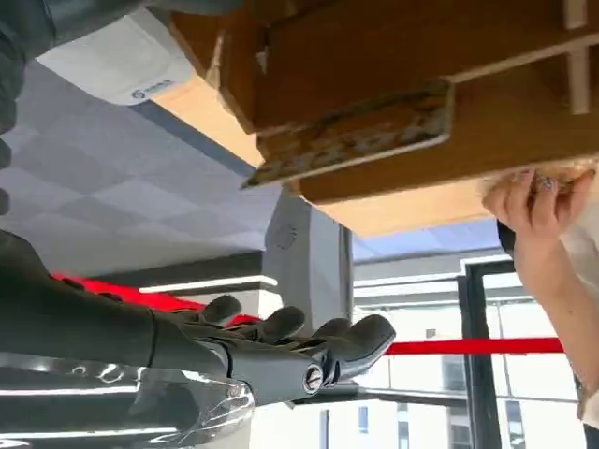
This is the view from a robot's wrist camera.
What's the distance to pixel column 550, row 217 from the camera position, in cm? 44
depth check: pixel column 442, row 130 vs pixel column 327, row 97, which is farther pixel column 327, row 97
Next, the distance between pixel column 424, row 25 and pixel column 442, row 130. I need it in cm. 6
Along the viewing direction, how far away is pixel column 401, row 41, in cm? 13
